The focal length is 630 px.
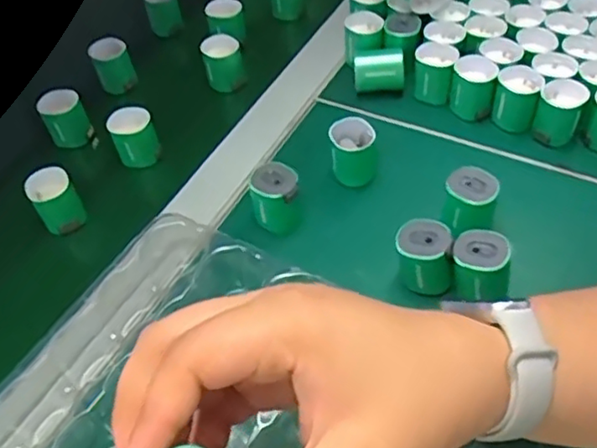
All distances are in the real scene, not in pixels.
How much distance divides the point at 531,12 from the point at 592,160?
13.4 centimetres

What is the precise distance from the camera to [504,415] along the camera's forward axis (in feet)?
0.76

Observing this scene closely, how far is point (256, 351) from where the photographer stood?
7.77 inches

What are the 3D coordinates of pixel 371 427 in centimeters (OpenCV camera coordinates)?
(2.3, 6.6, 20.3)

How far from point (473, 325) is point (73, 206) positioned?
0.29 meters

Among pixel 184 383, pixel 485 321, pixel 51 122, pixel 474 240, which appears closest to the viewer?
pixel 184 383

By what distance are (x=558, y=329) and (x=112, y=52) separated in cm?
40.5

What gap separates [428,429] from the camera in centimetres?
20.9

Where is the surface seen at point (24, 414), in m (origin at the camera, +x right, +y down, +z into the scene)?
(-0.134, 0.093, 0.309)

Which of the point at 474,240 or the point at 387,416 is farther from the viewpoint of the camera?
the point at 474,240

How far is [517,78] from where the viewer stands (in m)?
0.44

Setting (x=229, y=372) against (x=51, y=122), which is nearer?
(x=229, y=372)

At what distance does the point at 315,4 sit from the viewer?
63.8cm

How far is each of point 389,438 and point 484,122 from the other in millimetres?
304

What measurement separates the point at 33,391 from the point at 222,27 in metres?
0.35

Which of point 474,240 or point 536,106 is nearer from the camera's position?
point 474,240

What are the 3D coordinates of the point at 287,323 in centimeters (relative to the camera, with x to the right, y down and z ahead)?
(-0.4, 3.2, 20.0)

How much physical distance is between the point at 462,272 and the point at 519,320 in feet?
0.35

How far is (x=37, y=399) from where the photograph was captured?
1.029 ft

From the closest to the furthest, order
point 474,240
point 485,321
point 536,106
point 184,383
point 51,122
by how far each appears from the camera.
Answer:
point 184,383 < point 485,321 < point 474,240 < point 536,106 < point 51,122

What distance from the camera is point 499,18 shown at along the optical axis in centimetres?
47.9

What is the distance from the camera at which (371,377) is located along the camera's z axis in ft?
0.66

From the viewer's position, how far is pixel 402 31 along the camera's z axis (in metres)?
0.49
